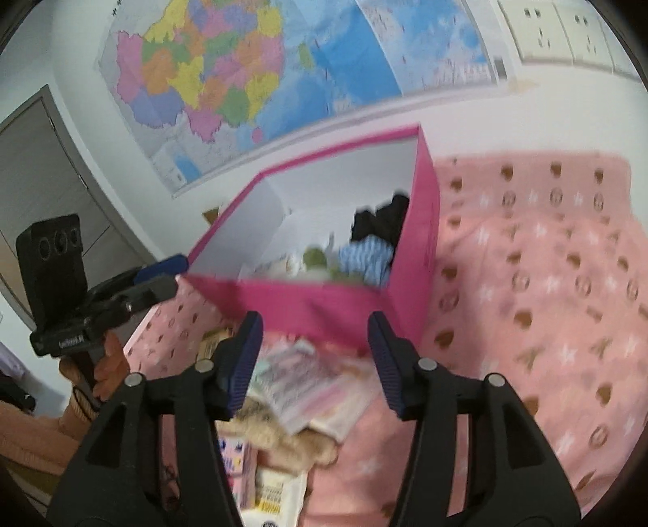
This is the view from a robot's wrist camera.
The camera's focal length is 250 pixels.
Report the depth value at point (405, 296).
Approx. 6.0 in
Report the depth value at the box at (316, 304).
Approx. 6.9 in
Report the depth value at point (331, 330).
Approx. 8.0 in
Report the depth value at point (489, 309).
Approx. 7.2 in
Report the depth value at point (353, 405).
Approx. 7.0 in
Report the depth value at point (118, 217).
Approx. 41.6 in
